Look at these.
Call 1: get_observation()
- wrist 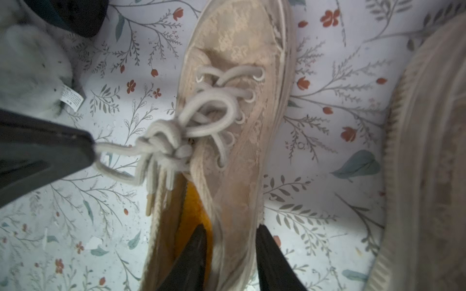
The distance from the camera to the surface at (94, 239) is 21.0 centimetres.
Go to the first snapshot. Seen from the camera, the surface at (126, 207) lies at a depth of 19.9 centimetres.
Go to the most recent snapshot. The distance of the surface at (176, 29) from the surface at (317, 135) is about 20.1 centimetres.
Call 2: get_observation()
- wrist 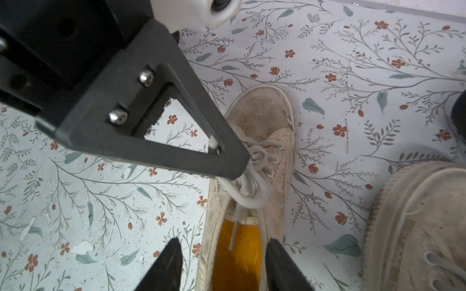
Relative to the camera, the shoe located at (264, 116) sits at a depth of 21.2 centimetres.
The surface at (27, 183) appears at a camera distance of 28.0 centimetres.
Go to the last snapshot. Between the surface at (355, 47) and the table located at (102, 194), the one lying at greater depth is the surface at (355, 47).
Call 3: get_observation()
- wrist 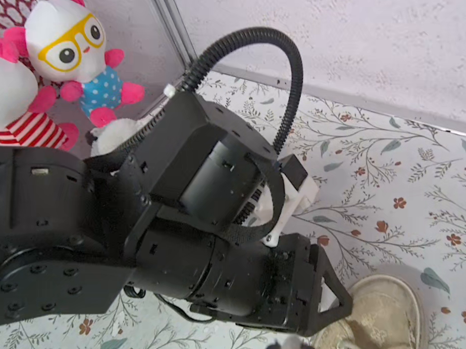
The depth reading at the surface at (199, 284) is 22.1 centimetres.
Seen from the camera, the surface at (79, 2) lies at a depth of 59.5 centimetres.
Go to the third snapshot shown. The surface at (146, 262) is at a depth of 19.3 centimetres.
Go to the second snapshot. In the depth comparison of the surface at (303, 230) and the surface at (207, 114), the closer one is the surface at (207, 114).
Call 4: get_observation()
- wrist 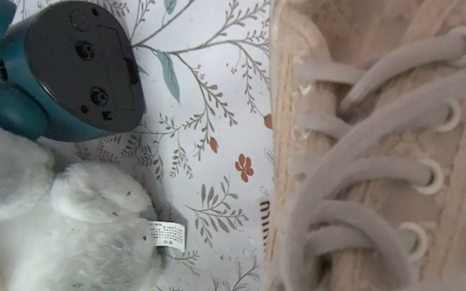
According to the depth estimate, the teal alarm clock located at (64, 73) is 26.3 centimetres from the camera.
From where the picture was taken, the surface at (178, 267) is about 31.6 centimetres away.
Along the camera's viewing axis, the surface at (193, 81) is 26.4 centimetres out.
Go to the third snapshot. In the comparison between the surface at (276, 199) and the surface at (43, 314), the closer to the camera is the surface at (43, 314).
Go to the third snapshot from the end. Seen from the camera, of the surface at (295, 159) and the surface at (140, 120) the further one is the surface at (295, 159).
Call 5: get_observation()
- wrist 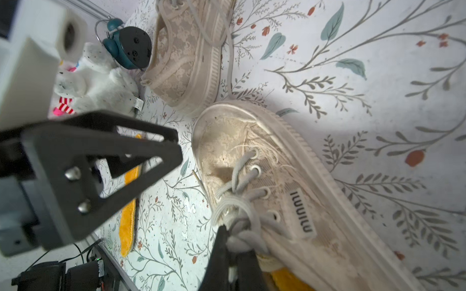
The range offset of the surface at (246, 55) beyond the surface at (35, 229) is 12.6 centimetres.
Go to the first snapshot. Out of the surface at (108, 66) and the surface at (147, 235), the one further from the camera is the surface at (108, 66).
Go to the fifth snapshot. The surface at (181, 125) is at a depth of 29.5 centimetres.
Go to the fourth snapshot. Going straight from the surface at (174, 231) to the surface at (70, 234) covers 7.0 centimetres.
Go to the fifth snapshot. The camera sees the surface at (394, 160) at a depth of 11.8 centimetres.
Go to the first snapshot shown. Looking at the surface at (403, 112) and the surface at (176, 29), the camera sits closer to the surface at (403, 112).
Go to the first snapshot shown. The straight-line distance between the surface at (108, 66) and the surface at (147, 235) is 22.2 centimetres.
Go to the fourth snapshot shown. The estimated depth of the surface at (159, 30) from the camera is 28.3 centimetres.
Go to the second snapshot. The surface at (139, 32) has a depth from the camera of 8.3 centimetres.
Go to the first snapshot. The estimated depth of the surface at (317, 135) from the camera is 14.3 centimetres.
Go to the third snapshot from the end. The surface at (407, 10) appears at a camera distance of 42.6 centimetres.
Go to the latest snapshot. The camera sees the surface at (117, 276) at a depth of 36.4 centimetres.
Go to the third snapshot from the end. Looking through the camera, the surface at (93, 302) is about 18.8 centimetres away.
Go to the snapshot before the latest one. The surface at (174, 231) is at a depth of 29.9 centimetres.
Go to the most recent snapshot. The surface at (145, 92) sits 42.1 centimetres from the camera.
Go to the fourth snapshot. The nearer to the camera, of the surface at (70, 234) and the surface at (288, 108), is the surface at (288, 108).
